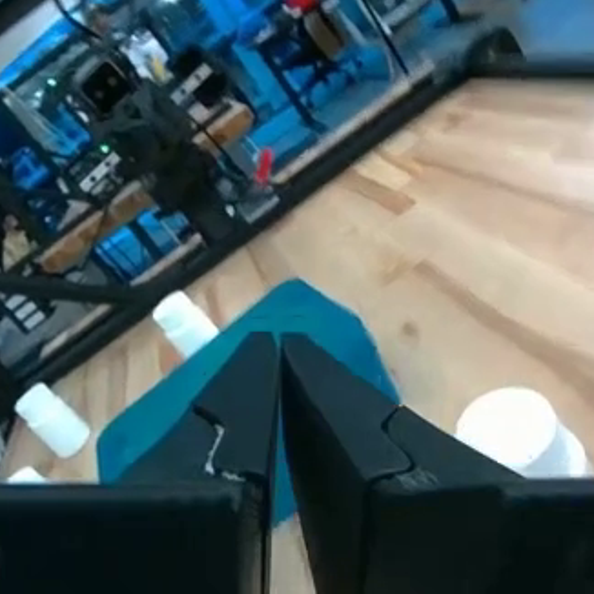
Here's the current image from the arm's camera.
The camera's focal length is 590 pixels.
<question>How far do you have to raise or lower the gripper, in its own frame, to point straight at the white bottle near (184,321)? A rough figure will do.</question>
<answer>7 inches down.</answer>
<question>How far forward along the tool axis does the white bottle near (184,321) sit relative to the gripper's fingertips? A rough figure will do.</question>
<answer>About 15 inches.</answer>
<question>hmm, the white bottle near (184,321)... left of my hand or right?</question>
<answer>Left.</answer>
